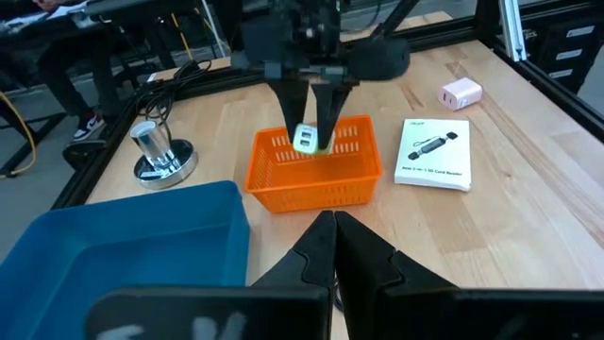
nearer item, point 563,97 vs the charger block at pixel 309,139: the charger block at pixel 309,139
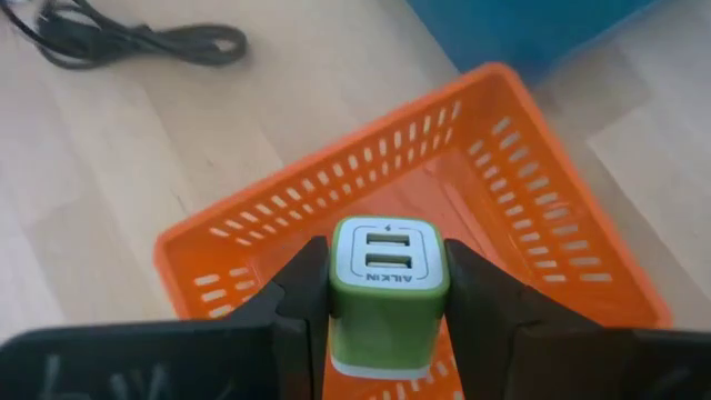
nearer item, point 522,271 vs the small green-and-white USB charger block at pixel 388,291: the small green-and-white USB charger block at pixel 388,291
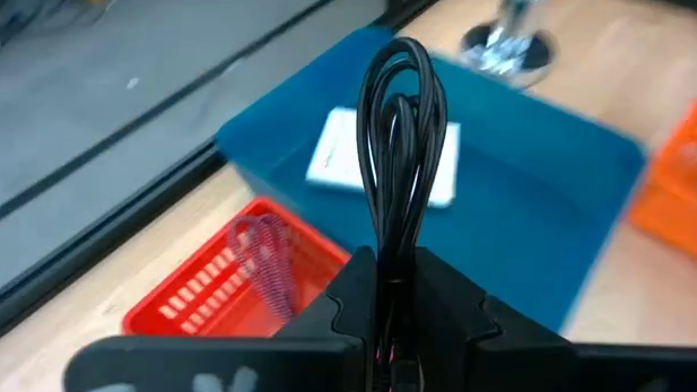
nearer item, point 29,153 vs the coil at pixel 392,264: the coil at pixel 392,264
